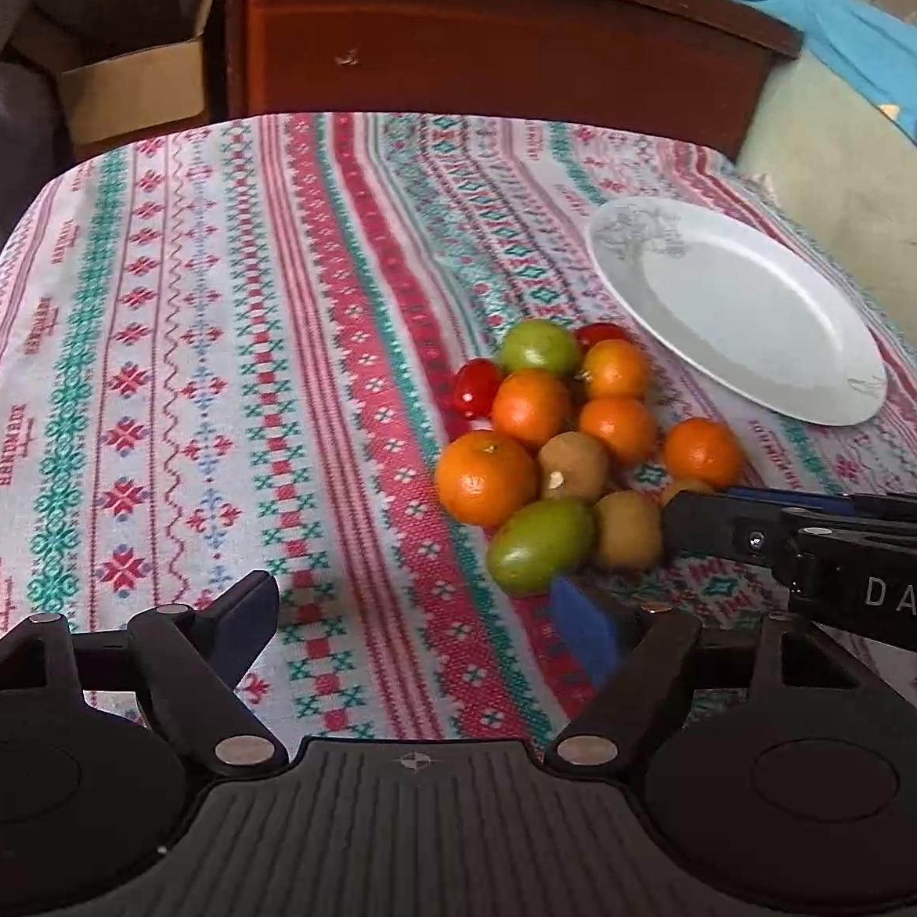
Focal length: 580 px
Operator: Starting at the middle of the photo, does the path to the cardboard box near x=153, y=92 head away from or towards the right border?
Robot: away from
Operator: Which thirds line could the cardboard box near x=153, y=92 reach without crossing the centre of the frame: right or left?
Robot: left
